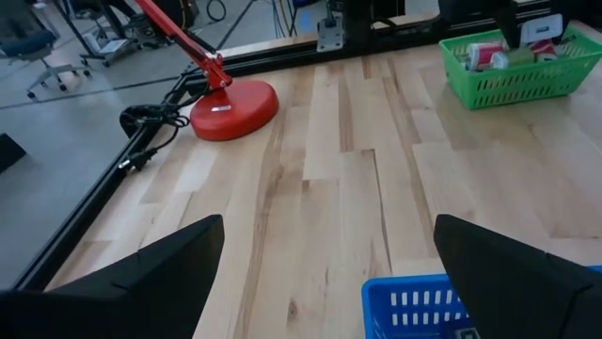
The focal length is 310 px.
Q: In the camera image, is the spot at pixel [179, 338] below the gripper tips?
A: Yes.
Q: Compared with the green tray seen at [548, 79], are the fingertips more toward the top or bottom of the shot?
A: The fingertips are closer to the bottom edge than the green tray seen at [548, 79].
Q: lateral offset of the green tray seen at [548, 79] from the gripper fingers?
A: 27.5 cm to the right.
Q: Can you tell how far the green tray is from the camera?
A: Close to 35.1 cm.
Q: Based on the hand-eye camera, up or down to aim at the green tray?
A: Up.
